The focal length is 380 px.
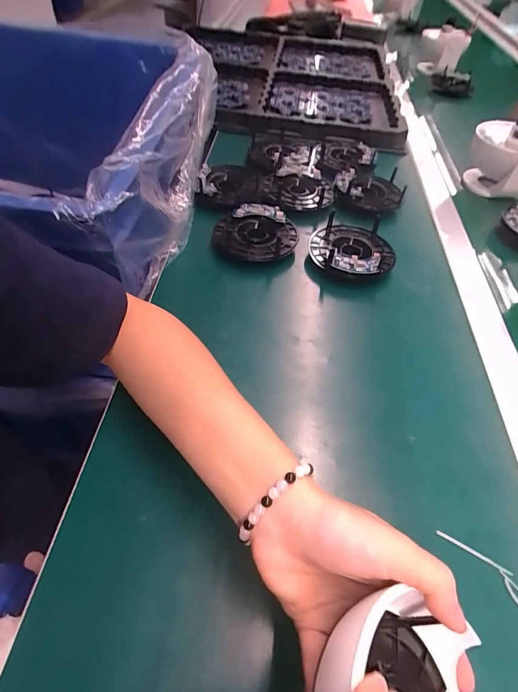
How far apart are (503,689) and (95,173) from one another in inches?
18.25

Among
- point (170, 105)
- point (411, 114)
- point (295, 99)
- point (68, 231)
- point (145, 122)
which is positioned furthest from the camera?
point (411, 114)

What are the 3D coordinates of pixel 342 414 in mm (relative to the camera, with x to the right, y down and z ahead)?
(72, 60, 331)

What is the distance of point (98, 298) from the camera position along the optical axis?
0.27 m

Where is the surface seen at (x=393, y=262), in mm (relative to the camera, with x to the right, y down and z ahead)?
(158, -99, 449)

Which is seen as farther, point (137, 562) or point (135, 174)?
point (135, 174)

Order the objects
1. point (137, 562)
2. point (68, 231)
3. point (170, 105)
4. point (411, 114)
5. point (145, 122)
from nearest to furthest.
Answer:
point (137, 562)
point (68, 231)
point (145, 122)
point (170, 105)
point (411, 114)

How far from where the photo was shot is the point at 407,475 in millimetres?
302

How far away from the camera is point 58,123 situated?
68.6 cm

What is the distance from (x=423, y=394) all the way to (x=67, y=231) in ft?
1.12

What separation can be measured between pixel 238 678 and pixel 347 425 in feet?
0.61

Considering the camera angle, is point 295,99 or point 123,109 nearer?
point 123,109

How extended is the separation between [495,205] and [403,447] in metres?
0.52

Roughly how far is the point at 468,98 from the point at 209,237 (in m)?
1.00

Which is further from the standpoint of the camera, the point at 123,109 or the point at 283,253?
the point at 123,109

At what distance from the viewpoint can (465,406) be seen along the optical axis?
34.0 centimetres

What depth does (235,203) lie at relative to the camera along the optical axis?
0.49 metres

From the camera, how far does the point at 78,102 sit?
65.8 centimetres

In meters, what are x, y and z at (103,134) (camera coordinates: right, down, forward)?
(-0.272, -0.371, 0.668)

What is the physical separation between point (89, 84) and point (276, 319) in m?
0.56

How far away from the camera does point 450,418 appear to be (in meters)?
0.33

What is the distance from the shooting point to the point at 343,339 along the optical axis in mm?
381

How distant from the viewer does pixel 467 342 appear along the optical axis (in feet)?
1.29
